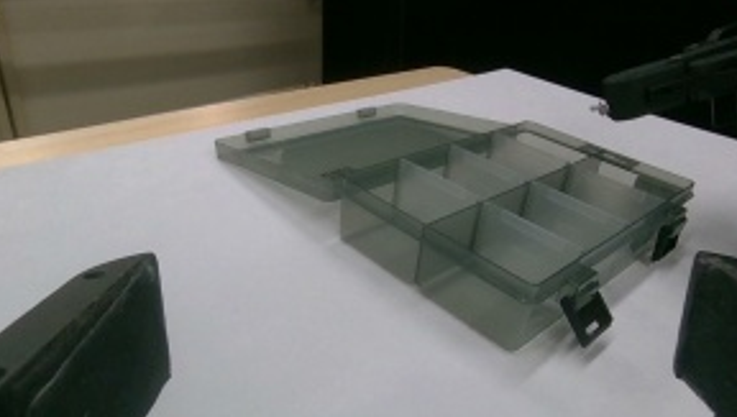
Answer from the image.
Please tell me whether the surface at (139, 78) or the surface at (62, 149) is farther from the camera. Reply in plain English. The surface at (139, 78), I'd say.
I need to know which is nearer the camera, the surface at (648, 333) or the surface at (116, 182). Reply in plain English. The surface at (648, 333) is closer to the camera.
Give me the depth of the surface at (410, 19). Reply in plain English. Looks like 157.7 cm.
Camera distance of the surface at (467, 321)? Reply in plain English. About 27.3 cm from the camera.
For this image, determine the depth of the surface at (8, 282). Reply in plain English. 26.5 cm, roughly.
